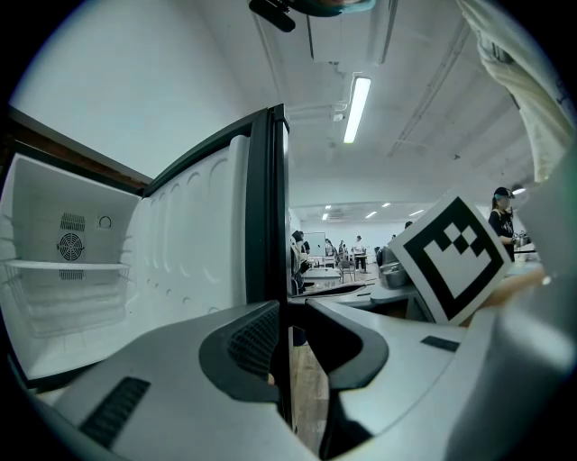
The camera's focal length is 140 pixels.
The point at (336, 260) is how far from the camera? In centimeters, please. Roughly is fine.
439 cm.

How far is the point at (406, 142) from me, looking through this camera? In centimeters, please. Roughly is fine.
218 cm.

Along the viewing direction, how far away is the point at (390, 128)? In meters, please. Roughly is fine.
1.90 m.

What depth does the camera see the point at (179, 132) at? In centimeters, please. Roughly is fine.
62 cm.

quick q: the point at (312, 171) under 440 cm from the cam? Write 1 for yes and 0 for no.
1

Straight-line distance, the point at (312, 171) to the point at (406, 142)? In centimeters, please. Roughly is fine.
232 cm.

